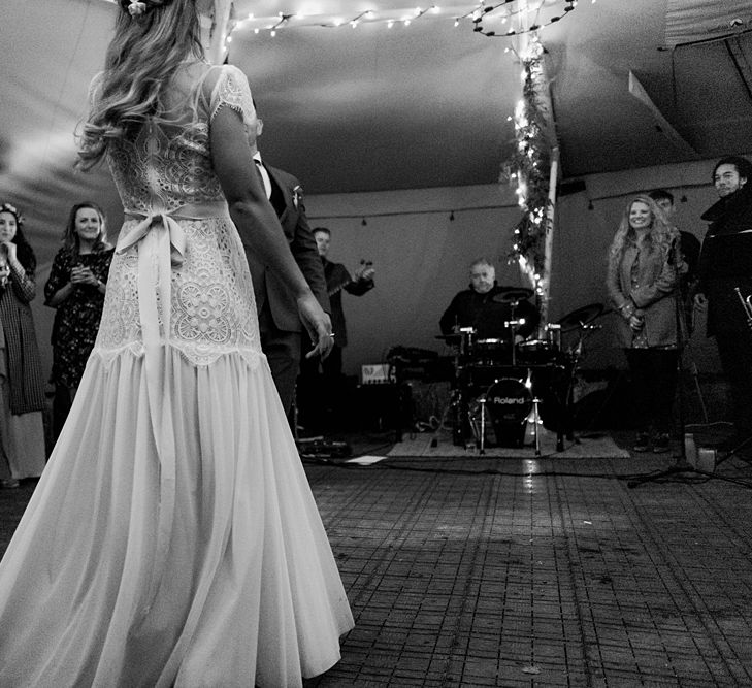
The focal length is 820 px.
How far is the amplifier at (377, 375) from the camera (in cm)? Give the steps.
Edge pixels: (360, 375), (394, 373)
Physical size ≈ 34.4 cm
Apparent size = √((394 − 360)² + (375 − 373)²) = 34 px
Depth = focal length × physical size / apparent size = 820 × 34.4 / 34 = 829.6 cm
